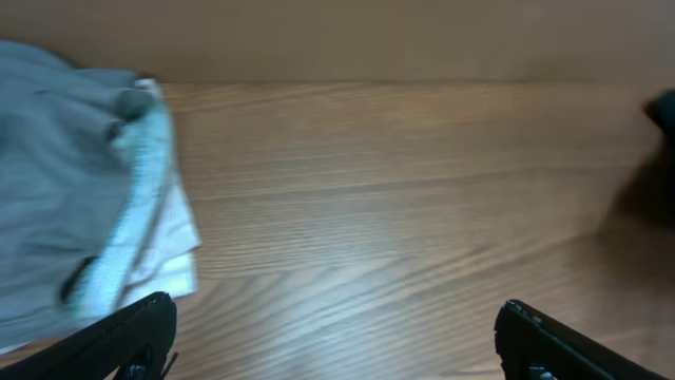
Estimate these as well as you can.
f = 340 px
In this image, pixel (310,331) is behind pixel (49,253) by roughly 9.1 cm.
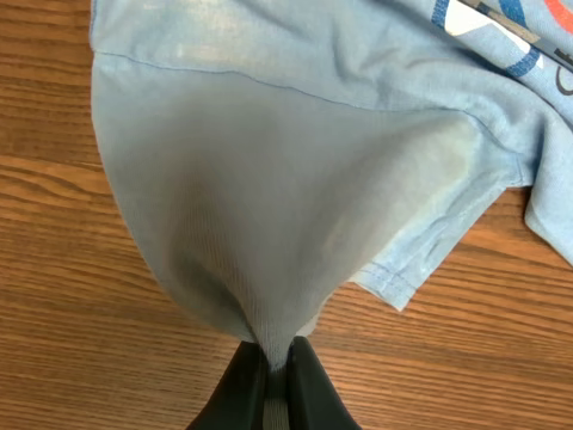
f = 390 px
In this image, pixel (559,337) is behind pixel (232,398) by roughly 16.4 cm.
